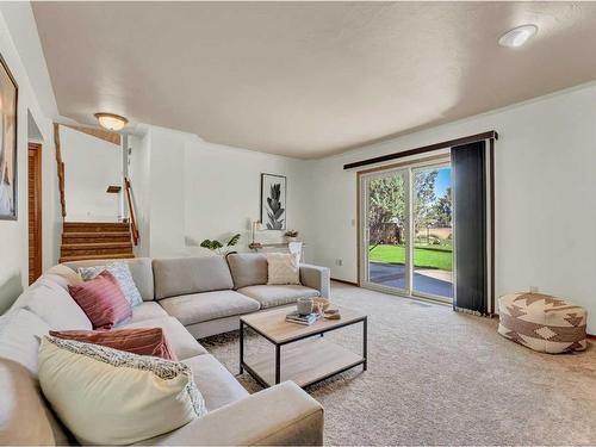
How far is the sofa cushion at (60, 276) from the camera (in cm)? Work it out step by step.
Opposite edges: (45, 270), (81, 282)
True size ~ 29.0 cm
Size in the image = sqrt((81 - 45)**2 + (282 - 270)**2) = 38 px
Focal length ~ 290 px
Distance = focal length * true size / size in the image = 290 * 29.0 / 38 = 221.3 cm
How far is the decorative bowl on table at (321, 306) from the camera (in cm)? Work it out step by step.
Opposite edges: (313, 305), (330, 305)
True size ~ 14.2 cm
Size in the image = 330 - 313 = 17 px
Distance = focal length * true size / size in the image = 290 * 14.2 / 17 = 242.2 cm
